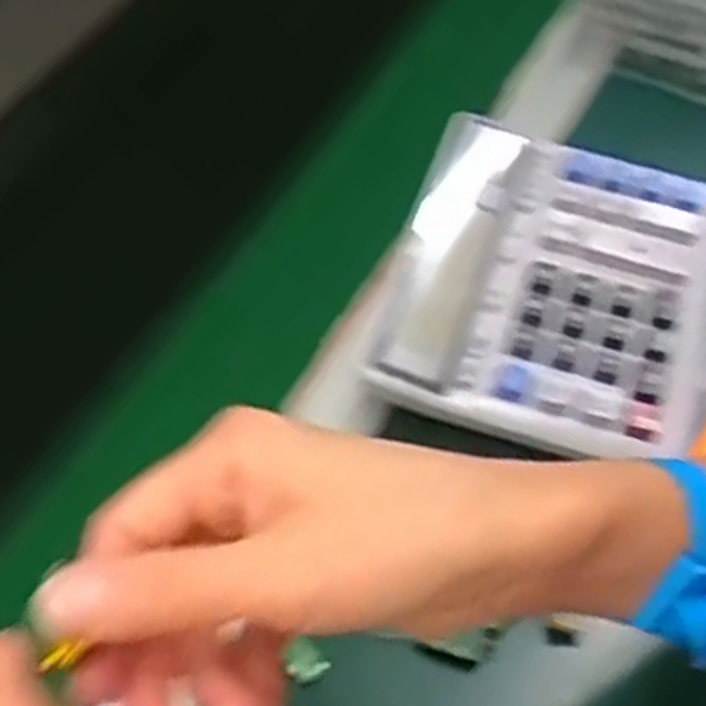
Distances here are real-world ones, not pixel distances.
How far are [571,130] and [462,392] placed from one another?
0.302 meters

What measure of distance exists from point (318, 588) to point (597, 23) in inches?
19.11

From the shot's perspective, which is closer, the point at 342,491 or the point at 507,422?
the point at 342,491

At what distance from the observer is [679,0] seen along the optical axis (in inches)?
23.23

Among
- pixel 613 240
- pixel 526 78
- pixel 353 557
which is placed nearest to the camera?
pixel 353 557

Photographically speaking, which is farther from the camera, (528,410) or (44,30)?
(44,30)

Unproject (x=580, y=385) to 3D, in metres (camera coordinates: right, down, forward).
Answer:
(0.105, 0.015, 0.476)

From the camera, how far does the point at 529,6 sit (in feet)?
2.213

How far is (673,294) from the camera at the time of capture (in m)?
0.509

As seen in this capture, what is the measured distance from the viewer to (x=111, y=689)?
10.31 inches

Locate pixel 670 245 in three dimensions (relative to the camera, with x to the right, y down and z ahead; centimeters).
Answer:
(16.2, -5.5, 52.2)

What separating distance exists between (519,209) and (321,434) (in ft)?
0.984

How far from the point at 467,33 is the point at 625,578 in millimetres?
543

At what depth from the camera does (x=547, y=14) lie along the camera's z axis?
67.0cm

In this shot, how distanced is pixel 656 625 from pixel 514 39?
503mm

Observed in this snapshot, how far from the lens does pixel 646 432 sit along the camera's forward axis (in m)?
0.466

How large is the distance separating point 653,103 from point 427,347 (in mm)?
273

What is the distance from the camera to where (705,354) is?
0.499m

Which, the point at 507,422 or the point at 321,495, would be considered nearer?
the point at 321,495

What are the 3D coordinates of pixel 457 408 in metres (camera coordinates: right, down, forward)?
(0.049, 0.026, 0.481)

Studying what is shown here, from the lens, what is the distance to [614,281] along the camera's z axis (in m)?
0.512

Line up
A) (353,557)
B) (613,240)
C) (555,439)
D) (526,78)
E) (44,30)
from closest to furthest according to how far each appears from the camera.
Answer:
(353,557) < (555,439) < (613,240) < (526,78) < (44,30)

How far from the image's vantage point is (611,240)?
20.67 inches
